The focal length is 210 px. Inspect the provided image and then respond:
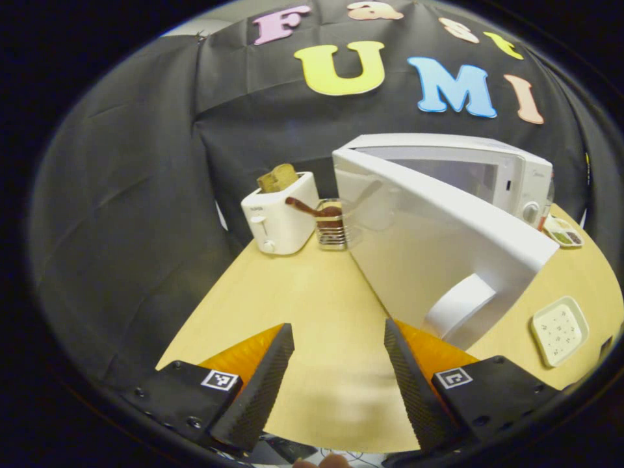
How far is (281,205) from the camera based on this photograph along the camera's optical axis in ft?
1.523

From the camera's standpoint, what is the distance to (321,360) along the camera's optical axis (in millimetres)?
259

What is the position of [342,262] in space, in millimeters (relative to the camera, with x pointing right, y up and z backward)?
(69, -76, -469)

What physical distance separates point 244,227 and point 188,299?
46.7cm

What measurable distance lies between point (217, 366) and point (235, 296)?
0.377 m

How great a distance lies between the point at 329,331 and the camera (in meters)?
0.308

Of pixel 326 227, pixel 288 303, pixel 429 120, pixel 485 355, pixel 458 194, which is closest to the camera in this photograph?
pixel 458 194

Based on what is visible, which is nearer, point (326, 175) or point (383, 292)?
point (383, 292)

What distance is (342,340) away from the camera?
0.285 m

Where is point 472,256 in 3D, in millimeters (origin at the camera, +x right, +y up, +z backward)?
(98, -15, -99)

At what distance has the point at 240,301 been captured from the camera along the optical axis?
0.409m

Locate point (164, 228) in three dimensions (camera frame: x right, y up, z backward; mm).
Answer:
(-554, 27, -627)

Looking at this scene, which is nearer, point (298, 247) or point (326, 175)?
point (298, 247)

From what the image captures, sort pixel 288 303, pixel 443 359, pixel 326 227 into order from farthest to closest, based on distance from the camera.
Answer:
pixel 326 227 → pixel 288 303 → pixel 443 359

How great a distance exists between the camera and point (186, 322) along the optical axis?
1.197 feet

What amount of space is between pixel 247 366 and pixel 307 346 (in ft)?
0.799

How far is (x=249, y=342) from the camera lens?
4.25 inches

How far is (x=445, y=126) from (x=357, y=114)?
1.138 feet

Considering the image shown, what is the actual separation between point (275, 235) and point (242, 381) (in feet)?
1.445

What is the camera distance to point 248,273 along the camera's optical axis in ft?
1.616

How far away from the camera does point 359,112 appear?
0.630 m

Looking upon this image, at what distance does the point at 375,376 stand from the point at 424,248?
219 mm

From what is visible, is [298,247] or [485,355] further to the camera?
[298,247]
